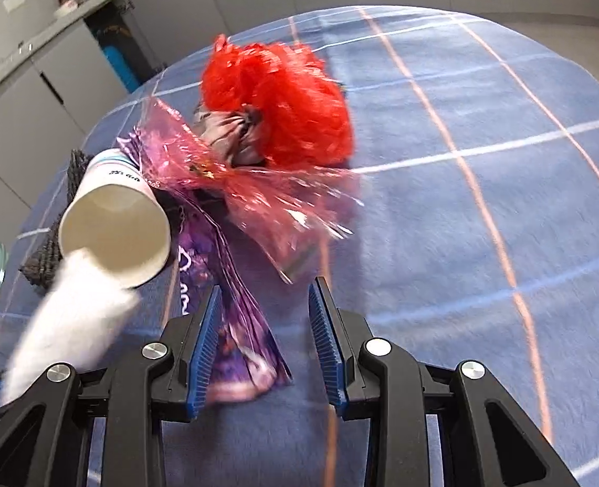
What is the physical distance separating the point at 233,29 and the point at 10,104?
1.19 meters

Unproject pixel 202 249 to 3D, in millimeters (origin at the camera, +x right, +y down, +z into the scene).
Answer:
(-52, 4, 170)

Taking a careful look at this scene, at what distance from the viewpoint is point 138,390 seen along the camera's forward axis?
62 millimetres

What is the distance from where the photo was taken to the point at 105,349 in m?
0.12

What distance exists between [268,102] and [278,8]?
159.4 cm

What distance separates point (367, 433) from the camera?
112mm

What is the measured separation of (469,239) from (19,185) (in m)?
1.06

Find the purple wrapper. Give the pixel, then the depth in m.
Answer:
(231, 309), 0.149 m

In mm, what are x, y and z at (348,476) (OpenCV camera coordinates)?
(22, 92, 103)

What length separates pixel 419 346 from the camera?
0.13 metres

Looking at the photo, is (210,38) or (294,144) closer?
(294,144)

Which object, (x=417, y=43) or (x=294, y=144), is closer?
(x=294, y=144)

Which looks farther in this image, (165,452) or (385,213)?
(385,213)

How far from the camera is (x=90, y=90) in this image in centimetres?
98.3

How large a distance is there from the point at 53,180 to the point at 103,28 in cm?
166.8

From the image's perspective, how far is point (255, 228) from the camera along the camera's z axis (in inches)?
5.58

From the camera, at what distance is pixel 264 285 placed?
165mm

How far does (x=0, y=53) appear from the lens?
86.4 centimetres
